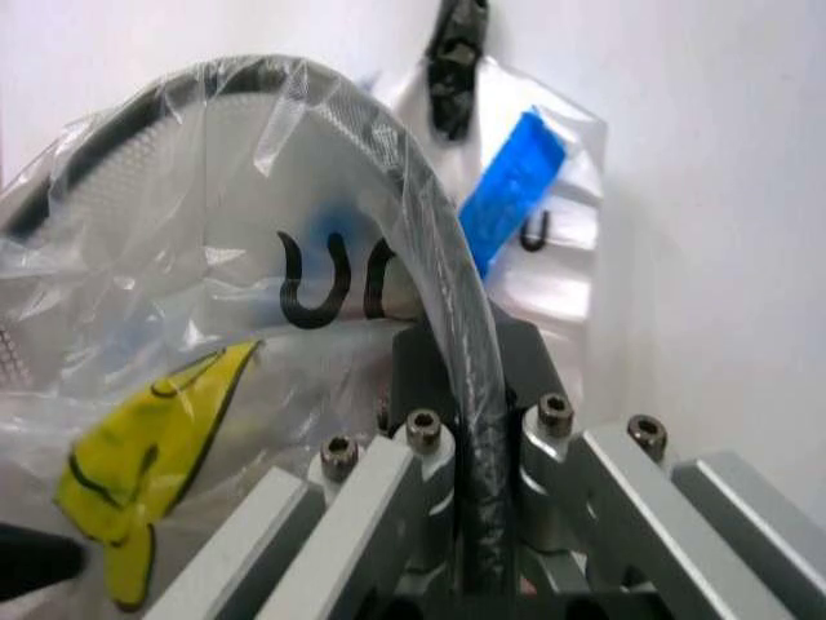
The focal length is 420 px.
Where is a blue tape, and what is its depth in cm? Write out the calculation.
Location: (525, 164)
Edges: (481, 177), (531, 209)
Span in the image = √((531 − 481)² + (209 − 177)²) = 59 px
Real span ≈ 5.2 cm
Distance from the camera = focal length × real span ÷ span in the image = 420 × 5.2 ÷ 59 = 37.0 cm
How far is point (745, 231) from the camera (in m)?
0.37
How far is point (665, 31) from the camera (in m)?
0.38
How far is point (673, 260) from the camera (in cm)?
39.2
